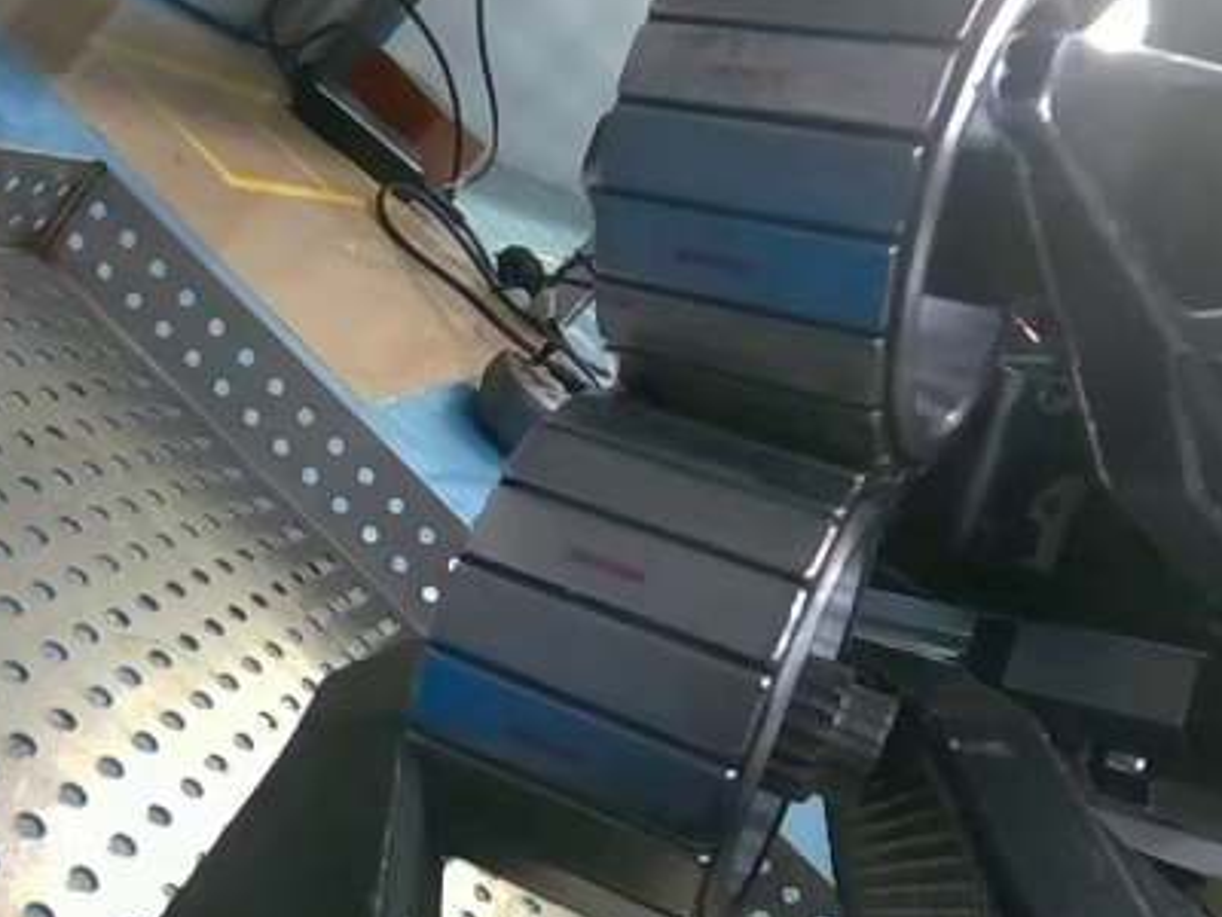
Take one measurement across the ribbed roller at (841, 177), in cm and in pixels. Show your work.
Physical size ≈ 2.8 cm
Endpoints: (601, 126), (995, 210)
Apparent size = sqrt((995 - 601)^2 + (210 - 126)^2) = 403 px
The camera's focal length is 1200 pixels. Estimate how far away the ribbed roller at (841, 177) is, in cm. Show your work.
Distance = focal length * physical size / apparent size = 1200 * 2.8 / 403 = 8.3 cm
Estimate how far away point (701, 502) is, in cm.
8.4
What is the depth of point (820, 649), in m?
0.08
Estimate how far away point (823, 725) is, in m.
0.08
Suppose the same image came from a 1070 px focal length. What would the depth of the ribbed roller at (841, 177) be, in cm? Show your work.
Distance = focal length * physical size / apparent size = 1070 * 2.8 / 403 = 7.4 cm
